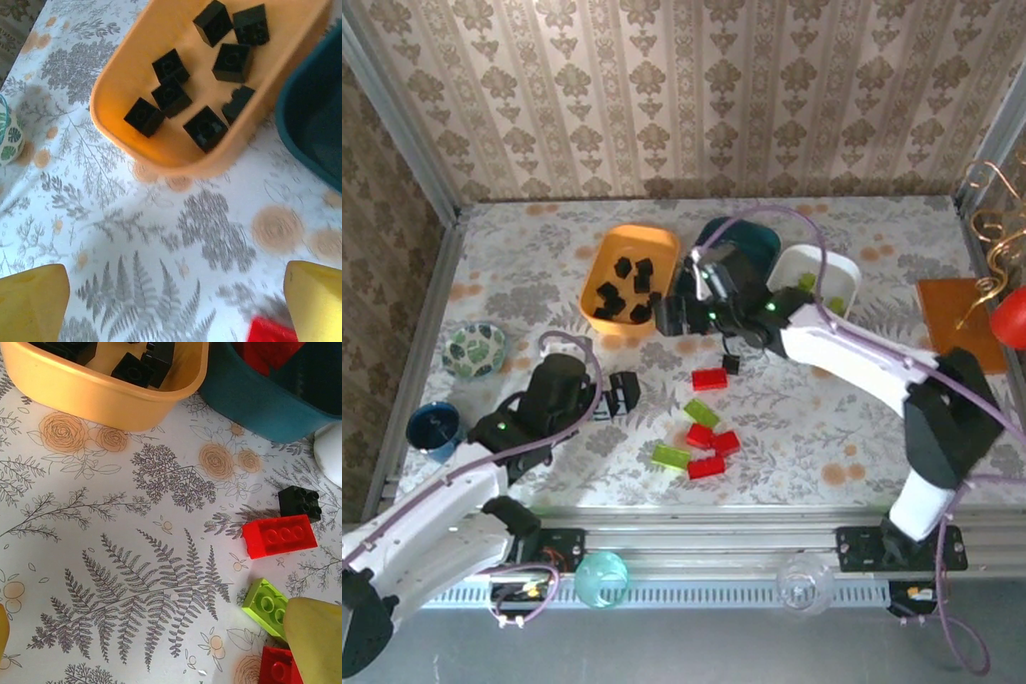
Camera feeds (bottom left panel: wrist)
How far forward along the gripper's axis does the black cube at (301, 502) sit relative to the gripper's fingertips, in centimeters?
Roughly 18.0 centimeters.
teleop check: sideways distance from claw to the black cube at (301, 502), in centimeters?
I'd say 15.6 centimeters to the right.
